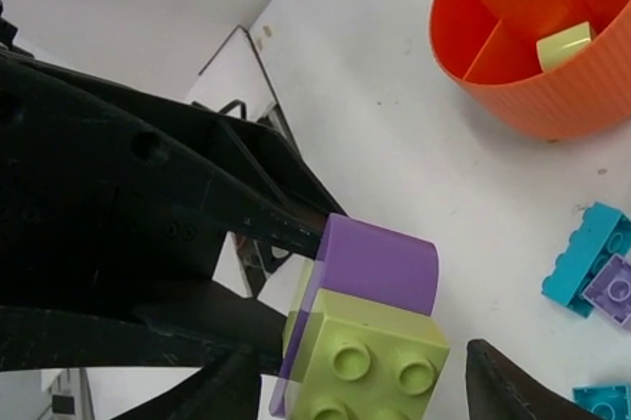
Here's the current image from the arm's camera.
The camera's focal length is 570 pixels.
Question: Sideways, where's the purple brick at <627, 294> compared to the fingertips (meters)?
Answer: Around 0.142 meters right.

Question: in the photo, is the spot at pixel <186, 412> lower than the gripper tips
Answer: Yes.

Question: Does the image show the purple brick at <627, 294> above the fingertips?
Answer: Yes.

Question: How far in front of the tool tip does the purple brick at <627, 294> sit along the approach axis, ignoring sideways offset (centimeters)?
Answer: 11.5 centimeters or so.

